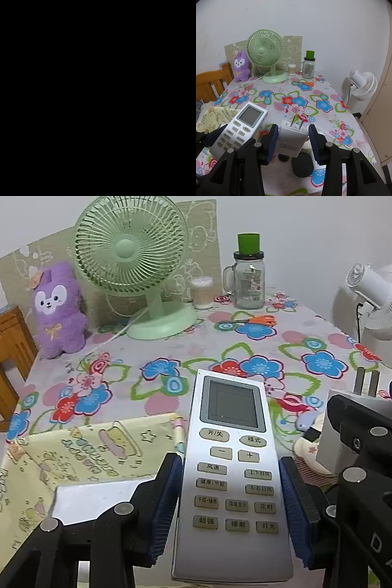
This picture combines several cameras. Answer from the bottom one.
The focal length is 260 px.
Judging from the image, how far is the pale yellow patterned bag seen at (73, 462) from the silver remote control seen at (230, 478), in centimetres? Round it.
22 centimetres
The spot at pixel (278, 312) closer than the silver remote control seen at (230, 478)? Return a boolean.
false
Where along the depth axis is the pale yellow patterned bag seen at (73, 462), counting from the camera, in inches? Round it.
10 inches
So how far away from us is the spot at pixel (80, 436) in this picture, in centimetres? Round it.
24 centimetres
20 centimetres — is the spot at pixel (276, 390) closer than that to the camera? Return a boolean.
false
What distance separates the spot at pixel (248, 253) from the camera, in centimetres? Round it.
52 centimetres
